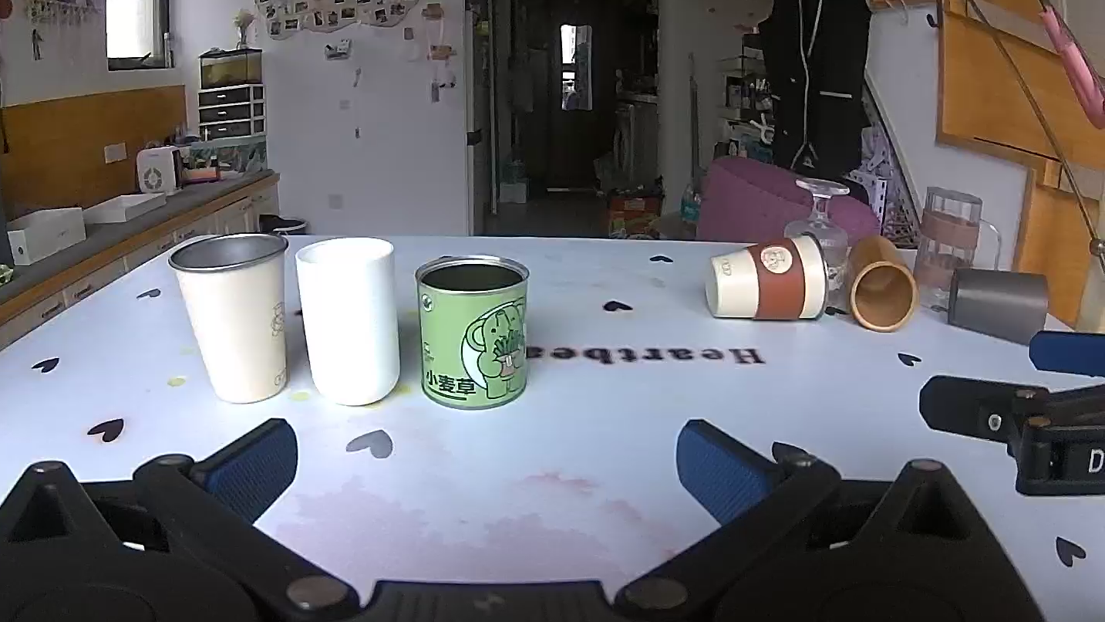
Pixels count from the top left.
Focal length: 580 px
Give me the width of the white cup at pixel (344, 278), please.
5.6 centimetres
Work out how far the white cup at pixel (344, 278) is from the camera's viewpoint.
31.8 centimetres
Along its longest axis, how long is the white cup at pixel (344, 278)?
10.5 centimetres
